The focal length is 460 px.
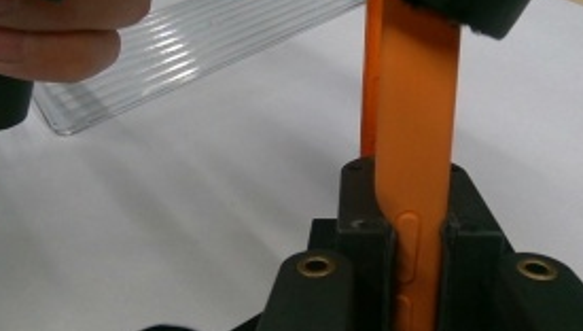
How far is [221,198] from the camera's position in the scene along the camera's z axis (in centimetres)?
22.2

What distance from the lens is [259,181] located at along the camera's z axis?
229 millimetres

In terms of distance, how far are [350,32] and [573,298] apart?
0.293 metres

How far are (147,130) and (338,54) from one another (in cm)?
13.0

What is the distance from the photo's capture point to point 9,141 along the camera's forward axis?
26.0cm

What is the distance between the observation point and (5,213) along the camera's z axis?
0.225 m

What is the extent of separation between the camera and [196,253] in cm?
20.2

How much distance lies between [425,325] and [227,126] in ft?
0.648

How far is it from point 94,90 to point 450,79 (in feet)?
0.854

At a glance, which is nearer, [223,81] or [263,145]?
[263,145]

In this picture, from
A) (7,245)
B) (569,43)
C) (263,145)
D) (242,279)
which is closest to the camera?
(242,279)

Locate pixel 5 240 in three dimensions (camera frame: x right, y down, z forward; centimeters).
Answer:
(-12.0, 3.2, 21.3)

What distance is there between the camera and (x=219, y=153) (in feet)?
0.802

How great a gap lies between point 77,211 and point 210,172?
60mm

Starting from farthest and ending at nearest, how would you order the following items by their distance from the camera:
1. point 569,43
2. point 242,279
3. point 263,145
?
point 569,43 → point 263,145 → point 242,279

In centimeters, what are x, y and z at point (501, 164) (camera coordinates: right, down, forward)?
(10.8, -0.1, 22.6)

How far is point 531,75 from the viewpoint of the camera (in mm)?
280

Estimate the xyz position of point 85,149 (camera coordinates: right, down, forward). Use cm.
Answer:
(-10.4, -0.8, 25.2)

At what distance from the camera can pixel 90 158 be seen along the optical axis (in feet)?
0.811

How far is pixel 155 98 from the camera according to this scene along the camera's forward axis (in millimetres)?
280

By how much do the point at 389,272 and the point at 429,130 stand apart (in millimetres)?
24

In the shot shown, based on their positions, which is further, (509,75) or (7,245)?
(509,75)

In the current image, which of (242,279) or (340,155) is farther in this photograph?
(340,155)
